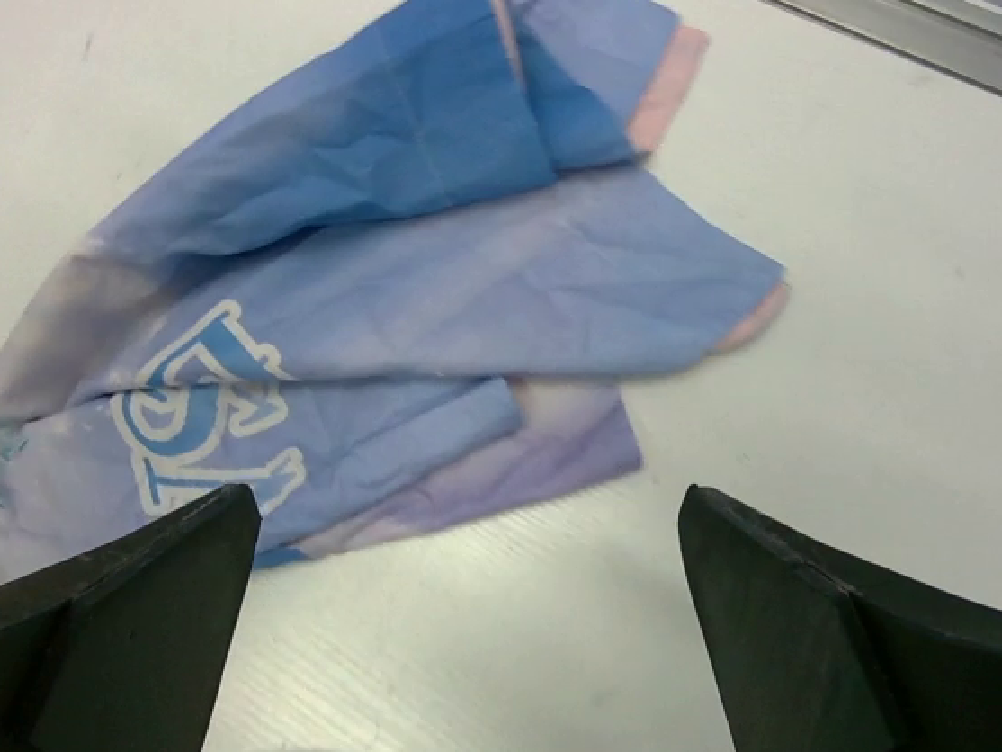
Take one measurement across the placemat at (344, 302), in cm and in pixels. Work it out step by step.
Actual span: about 20.2 cm
Opposite edges: (274, 86), (420, 532)
Span in the image = sqrt((420 - 274)^2 + (532 - 86)^2) = 469 px
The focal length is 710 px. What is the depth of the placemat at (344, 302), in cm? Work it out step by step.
Distance from the camera = focal length * actual span / span in the image = 710 * 20.2 / 469 = 30.6 cm
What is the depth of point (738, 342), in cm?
32.0
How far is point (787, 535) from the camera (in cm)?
10.9
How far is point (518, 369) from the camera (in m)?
0.322
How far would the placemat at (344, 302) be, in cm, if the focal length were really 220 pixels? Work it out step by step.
Distance from the camera = focal length * actual span / span in the image = 220 * 20.2 / 469 = 9.5 cm
